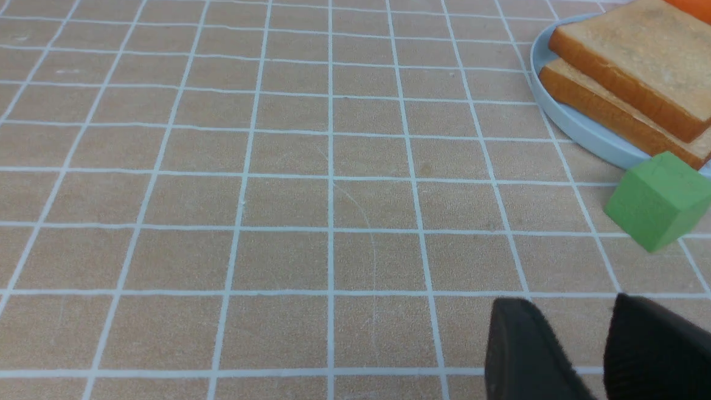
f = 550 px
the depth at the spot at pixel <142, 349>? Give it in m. ~0.23 metres
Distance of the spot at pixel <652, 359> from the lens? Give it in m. ~0.10 metres
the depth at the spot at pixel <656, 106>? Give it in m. ~0.33 metres
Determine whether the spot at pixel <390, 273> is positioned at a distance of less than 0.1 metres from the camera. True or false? False
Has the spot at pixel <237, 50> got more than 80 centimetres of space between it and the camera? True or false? False
